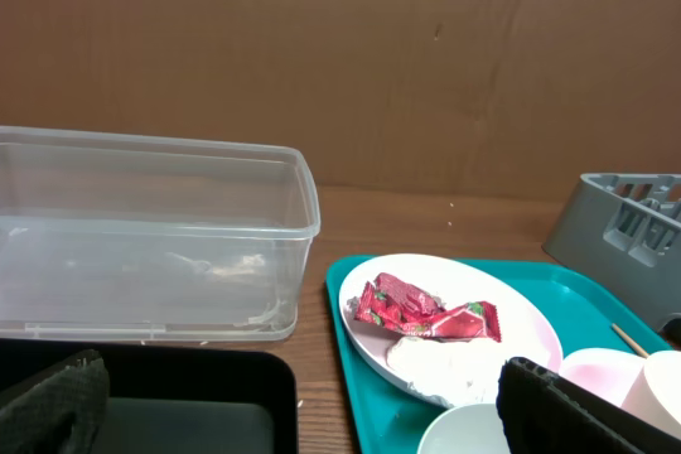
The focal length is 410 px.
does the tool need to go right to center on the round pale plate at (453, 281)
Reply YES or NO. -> YES.
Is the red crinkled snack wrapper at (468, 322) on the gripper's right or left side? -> For the red crinkled snack wrapper at (468, 322), it's right.
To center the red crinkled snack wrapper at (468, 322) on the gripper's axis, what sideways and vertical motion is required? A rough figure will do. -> In the end effector's frame, pointing the fingers straight at the red crinkled snack wrapper at (468, 322) calls for a shift of 13cm to the right and 14cm down.
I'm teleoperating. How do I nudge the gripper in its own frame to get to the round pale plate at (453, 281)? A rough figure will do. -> Measured from the fingertips in the gripper's frame, the round pale plate at (453, 281) lies 15cm to the right, 16cm down and 28cm forward.
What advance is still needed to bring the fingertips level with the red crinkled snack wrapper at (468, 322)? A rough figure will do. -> Still 20cm.
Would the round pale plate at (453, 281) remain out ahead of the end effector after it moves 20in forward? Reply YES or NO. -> NO.
